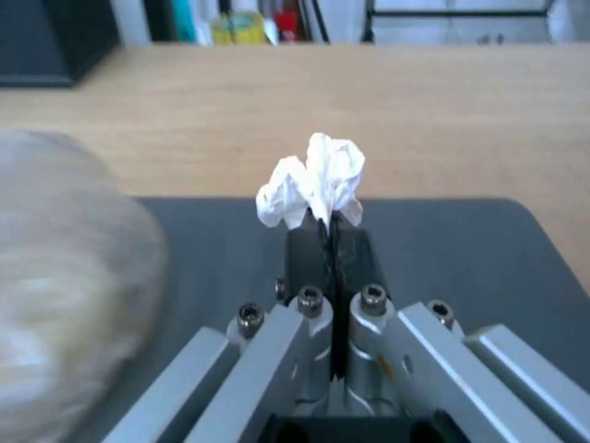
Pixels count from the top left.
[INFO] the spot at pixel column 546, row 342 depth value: 141 millimeters
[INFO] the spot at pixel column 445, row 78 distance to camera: 346 millimeters
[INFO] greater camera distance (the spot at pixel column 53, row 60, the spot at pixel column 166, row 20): the spot at pixel column 166, row 20
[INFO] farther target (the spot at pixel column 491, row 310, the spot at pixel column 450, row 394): the spot at pixel column 491, row 310
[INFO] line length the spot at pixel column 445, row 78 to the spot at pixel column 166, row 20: 476 millimeters
